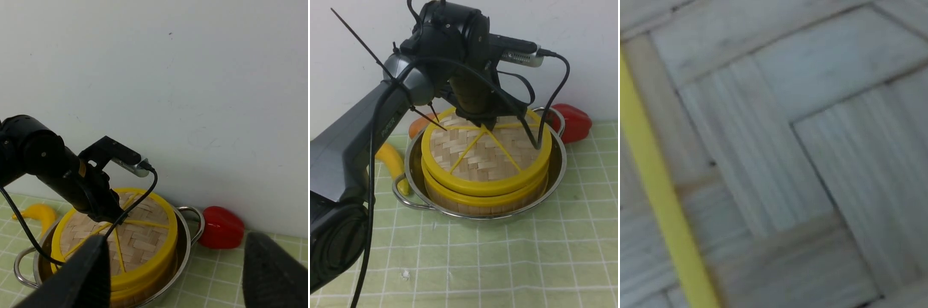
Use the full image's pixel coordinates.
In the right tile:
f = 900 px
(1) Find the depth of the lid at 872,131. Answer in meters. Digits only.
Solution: 0.132
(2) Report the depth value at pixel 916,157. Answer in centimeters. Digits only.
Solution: 13.1
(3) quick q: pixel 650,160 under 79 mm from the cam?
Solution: Nope.
